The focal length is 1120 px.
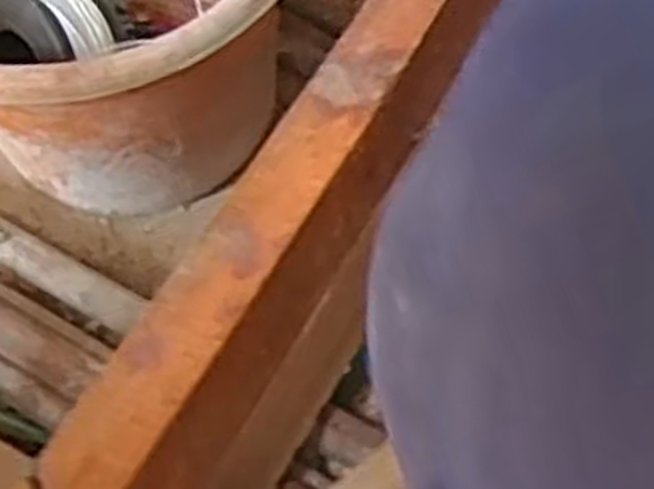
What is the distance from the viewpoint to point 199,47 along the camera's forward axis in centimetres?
45.7

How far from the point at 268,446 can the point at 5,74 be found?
0.182 m

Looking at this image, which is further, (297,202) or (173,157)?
(173,157)

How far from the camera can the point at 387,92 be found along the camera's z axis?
463 mm

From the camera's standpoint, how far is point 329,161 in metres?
0.442

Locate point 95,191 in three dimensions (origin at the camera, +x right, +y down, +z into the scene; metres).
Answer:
(-0.119, -0.027, 0.575)

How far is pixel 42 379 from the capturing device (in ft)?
1.721

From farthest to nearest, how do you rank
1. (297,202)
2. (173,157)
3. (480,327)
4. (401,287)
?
(173,157), (297,202), (401,287), (480,327)

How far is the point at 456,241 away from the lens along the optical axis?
156 mm

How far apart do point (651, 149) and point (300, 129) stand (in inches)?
12.91

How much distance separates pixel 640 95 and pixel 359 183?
0.331m

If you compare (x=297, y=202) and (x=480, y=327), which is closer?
(x=480, y=327)

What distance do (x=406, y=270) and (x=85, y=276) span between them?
1.342 ft

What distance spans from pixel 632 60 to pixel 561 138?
0.043ft

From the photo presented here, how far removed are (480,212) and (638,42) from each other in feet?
0.100

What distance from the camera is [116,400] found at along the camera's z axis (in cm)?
38.7

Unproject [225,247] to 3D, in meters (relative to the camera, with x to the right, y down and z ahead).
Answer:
(-0.038, 0.001, 0.424)

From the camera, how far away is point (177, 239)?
60.5 centimetres

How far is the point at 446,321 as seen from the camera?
0.508 ft

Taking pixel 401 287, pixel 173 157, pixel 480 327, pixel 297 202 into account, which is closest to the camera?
pixel 480 327

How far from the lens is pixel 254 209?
434 millimetres

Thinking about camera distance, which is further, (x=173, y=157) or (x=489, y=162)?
(x=173, y=157)

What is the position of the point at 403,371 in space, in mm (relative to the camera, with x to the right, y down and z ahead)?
(11, 18, 162)
